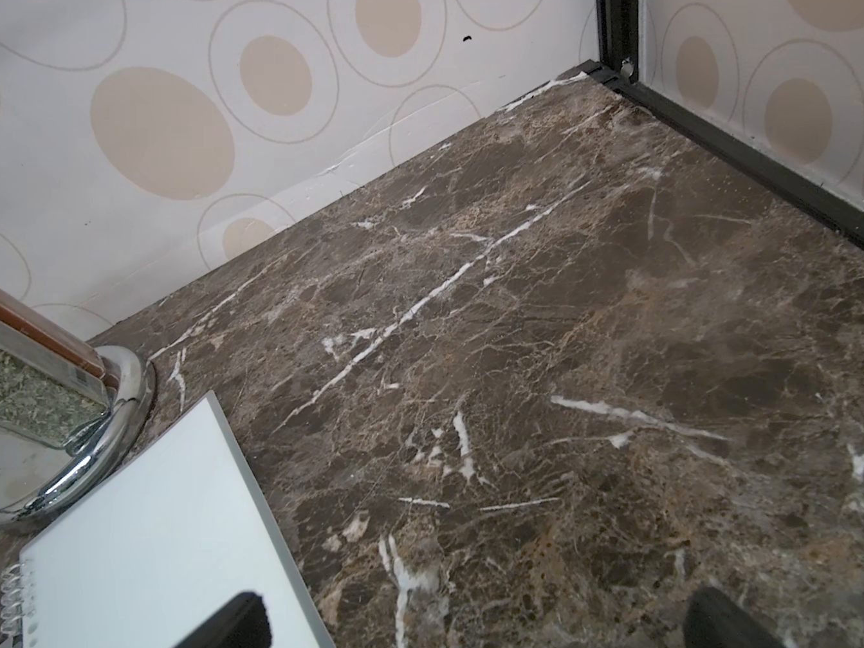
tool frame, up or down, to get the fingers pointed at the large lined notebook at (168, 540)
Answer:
down
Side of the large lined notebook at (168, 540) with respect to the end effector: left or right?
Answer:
left
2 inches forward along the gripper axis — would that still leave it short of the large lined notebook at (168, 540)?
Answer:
yes
